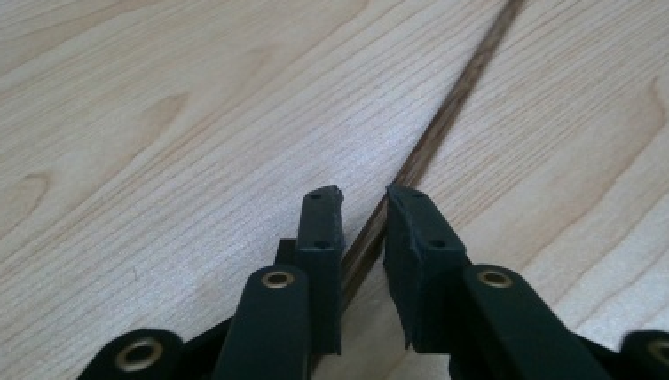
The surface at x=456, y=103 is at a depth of 13 cm.
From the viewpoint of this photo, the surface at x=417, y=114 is 13 cm away.
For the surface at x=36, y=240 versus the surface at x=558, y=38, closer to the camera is the surface at x=36, y=240.
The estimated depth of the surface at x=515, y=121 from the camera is 13 cm.
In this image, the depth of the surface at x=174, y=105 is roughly 13 cm.
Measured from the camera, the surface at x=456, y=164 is 12 cm away.
